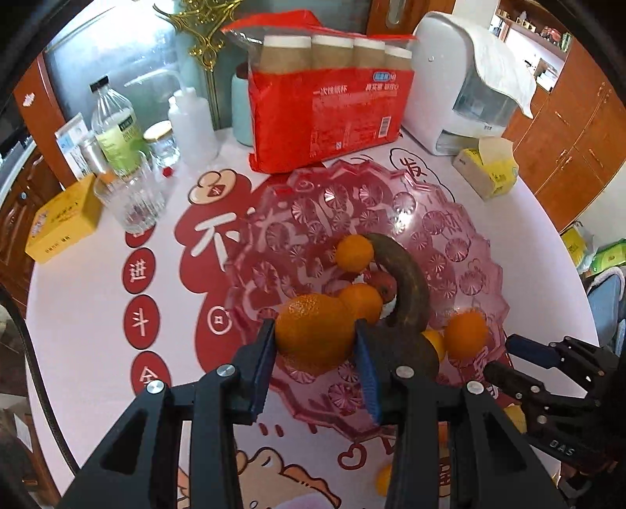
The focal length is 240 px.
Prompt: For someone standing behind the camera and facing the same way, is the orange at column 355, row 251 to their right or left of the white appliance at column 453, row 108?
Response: left

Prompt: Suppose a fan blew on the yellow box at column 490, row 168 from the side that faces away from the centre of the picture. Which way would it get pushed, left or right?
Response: left

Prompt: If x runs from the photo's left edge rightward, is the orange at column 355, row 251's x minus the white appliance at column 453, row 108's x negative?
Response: yes

